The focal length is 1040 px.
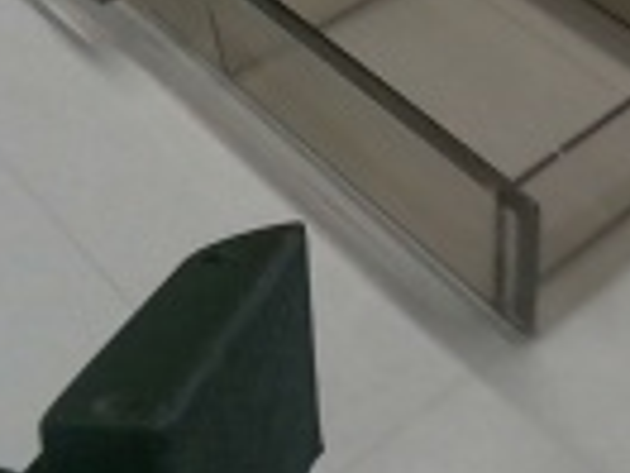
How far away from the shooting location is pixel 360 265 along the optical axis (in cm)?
16.7

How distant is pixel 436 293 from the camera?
161mm

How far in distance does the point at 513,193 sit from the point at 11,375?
78 mm

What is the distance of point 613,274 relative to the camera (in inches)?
6.27

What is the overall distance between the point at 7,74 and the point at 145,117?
0.098 ft

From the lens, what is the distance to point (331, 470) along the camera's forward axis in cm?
14.4

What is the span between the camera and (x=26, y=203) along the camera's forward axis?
0.604ft

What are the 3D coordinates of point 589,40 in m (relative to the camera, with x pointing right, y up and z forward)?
(0.054, 0.038, 0.197)

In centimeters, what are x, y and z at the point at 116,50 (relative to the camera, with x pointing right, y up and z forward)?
(-3.6, 3.5, 20.8)

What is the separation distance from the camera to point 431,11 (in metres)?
0.21

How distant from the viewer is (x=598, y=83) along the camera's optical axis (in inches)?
7.42

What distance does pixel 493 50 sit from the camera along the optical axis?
197 mm

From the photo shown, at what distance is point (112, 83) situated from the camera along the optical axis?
20.2cm

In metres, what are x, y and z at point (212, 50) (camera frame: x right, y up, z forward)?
(-0.017, 0.033, 0.194)
